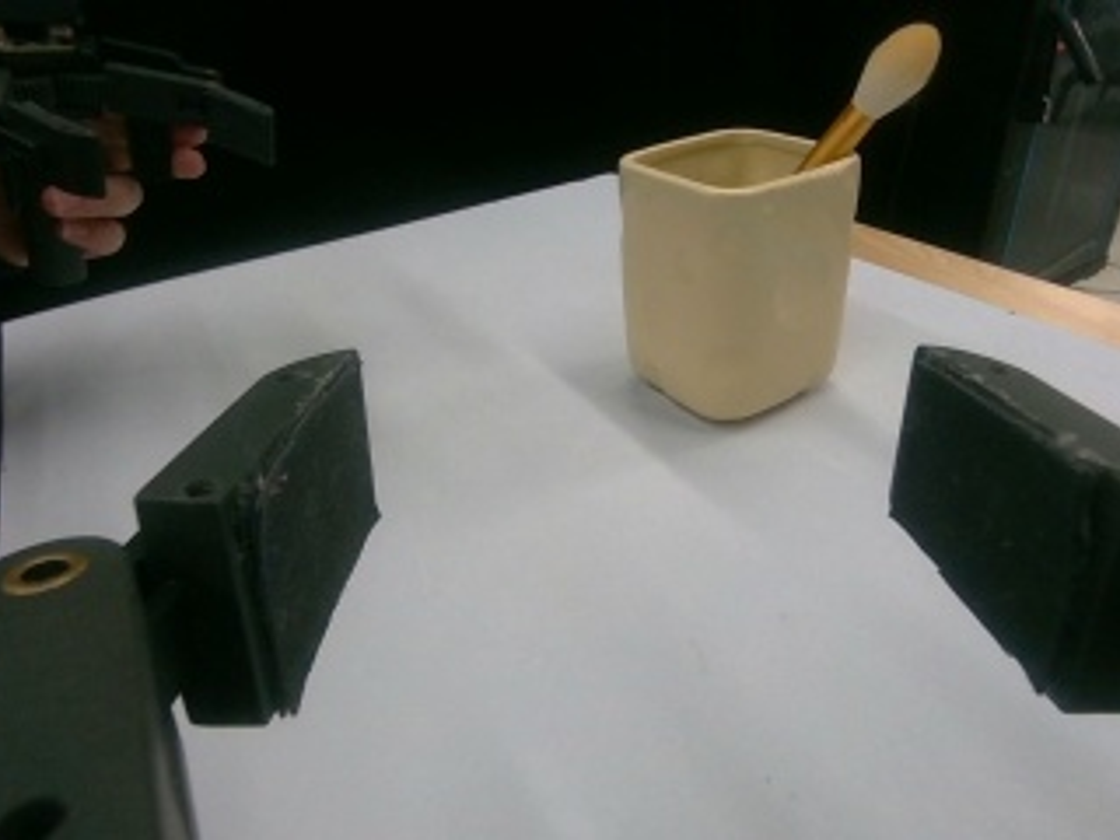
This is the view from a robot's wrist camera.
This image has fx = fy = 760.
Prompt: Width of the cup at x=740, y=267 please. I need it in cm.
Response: 9.9

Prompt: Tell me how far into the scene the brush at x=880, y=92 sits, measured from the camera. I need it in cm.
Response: 29.8

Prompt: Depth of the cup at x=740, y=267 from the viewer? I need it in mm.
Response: 303

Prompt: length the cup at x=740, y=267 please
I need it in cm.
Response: 14.0

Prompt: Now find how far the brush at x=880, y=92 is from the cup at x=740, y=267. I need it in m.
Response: 0.087

